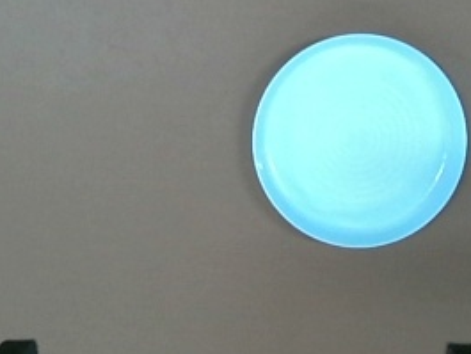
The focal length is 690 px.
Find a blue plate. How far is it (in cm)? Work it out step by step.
Location: (359, 136)
Edge pixels: (284, 65), (435, 216)
Apparent size = sqrt((435 - 284)^2 + (216 - 65)^2) = 214 px
True size ≈ 18.7 cm
Distance from the camera = focal length * true size / apparent size = 690 * 18.7 / 214 = 60.3 cm
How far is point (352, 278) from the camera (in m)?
0.624
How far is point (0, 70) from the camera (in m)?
0.610
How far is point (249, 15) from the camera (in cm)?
61.0
